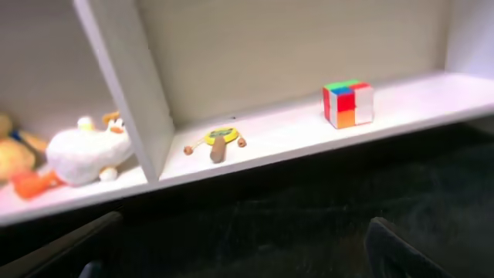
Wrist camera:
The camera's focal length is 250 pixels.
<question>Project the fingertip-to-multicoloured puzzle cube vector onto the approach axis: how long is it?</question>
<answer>25.0 centimeters</answer>
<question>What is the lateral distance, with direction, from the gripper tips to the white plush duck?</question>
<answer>Left 20.2 centimeters</answer>
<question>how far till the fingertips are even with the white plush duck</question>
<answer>19.0 centimeters</answer>
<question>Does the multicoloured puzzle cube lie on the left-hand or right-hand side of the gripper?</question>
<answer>Right</answer>
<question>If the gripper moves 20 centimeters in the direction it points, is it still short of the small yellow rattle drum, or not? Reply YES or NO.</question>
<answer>YES</answer>
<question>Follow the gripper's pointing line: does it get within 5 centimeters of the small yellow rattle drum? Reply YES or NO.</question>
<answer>NO</answer>
